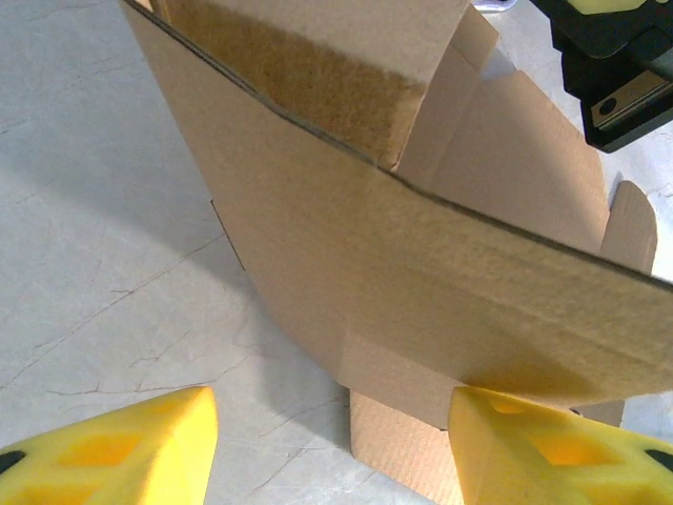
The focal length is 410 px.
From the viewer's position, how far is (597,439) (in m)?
0.067

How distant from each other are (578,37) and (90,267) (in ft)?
0.611

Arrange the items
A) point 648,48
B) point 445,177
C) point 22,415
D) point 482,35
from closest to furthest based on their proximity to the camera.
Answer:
point 648,48 < point 22,415 < point 445,177 < point 482,35

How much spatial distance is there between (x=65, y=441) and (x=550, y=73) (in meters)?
0.352

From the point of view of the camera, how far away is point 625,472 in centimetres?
5.9

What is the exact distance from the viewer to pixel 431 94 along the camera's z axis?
0.252 m

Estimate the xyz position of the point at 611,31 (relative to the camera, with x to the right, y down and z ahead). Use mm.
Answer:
(75, -60, 110)

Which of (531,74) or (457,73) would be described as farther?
(531,74)

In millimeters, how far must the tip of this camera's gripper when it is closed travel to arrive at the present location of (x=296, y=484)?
111

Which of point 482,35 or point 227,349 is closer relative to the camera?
point 227,349

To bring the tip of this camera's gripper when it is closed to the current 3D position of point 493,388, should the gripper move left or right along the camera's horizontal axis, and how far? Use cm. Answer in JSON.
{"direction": "right", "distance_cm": 3.3}

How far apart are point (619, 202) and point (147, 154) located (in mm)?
320

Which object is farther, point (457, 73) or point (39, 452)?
point (457, 73)

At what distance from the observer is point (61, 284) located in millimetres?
161

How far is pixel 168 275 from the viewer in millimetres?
177

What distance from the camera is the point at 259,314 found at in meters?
0.189

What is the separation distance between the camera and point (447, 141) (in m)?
0.250

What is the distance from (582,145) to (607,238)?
7.0cm

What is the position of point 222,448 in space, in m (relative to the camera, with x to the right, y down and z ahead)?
(-0.045, 0.082, 0.172)

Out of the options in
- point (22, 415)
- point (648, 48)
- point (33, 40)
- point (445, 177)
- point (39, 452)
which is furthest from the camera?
point (445, 177)

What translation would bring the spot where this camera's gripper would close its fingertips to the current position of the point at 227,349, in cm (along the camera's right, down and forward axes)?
(-4.6, 0.7, 8.8)

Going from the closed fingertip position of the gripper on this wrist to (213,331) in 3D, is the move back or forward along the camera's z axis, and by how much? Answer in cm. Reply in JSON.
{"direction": "forward", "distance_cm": 8.7}

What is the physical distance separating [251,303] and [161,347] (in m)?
0.042

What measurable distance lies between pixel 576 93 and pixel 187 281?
17.2 centimetres

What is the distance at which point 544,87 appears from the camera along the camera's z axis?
0.295 meters

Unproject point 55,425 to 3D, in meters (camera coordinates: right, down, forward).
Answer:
(-0.102, 0.064, 0.152)

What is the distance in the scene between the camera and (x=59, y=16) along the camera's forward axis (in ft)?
0.587
